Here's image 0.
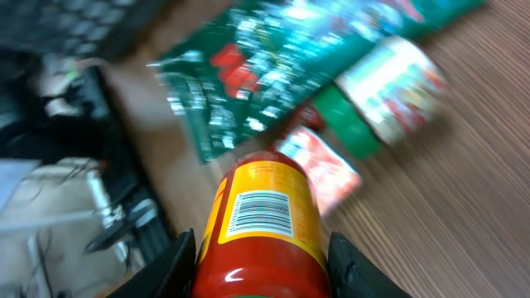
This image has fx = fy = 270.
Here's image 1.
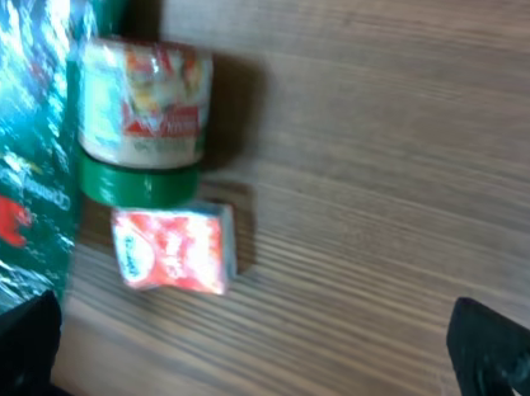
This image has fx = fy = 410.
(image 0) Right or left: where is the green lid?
right

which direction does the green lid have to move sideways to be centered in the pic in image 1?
right

